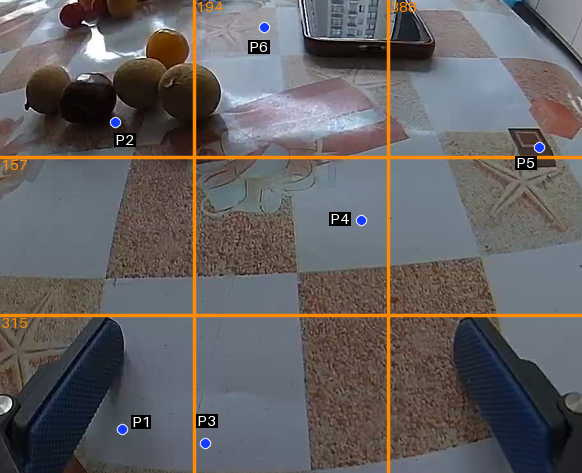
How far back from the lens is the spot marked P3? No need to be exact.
~10 cm
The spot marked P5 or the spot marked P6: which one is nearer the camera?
the spot marked P5
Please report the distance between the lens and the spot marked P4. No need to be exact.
~14 cm
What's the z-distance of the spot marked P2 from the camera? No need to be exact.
~17 cm
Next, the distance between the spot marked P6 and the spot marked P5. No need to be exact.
~17 cm
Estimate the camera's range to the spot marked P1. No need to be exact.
~10 cm
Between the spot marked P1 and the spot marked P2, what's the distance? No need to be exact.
~13 cm
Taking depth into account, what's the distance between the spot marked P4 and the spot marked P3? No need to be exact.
~9 cm
